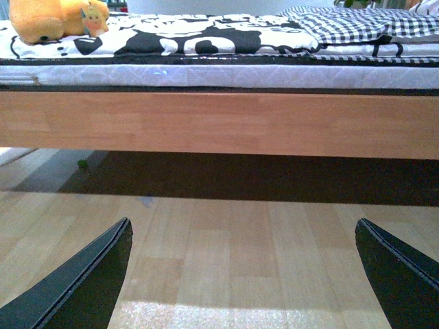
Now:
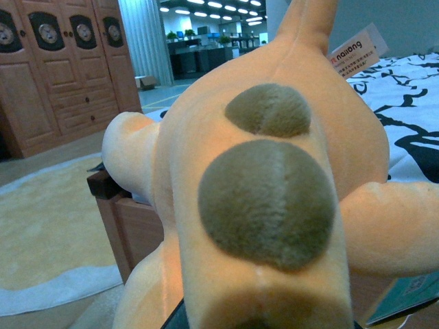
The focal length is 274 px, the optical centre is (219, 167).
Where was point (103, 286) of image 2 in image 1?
out of view
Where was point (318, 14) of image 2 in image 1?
out of view
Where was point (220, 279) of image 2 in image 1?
moved
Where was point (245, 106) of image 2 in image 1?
moved
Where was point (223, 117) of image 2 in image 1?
moved
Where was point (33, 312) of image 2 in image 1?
out of view
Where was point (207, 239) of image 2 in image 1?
moved
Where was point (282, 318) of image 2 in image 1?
on the gripper
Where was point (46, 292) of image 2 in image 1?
out of view
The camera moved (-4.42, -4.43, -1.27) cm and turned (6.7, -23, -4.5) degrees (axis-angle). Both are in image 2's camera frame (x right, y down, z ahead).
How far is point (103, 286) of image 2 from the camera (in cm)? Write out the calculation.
Same point in image 1: out of view, so can't triangulate
Depth by eye ≈ 90.0 cm
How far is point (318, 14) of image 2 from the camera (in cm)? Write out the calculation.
Same point in image 1: out of view, so can't triangulate
Depth by eye ≈ 13.6 cm
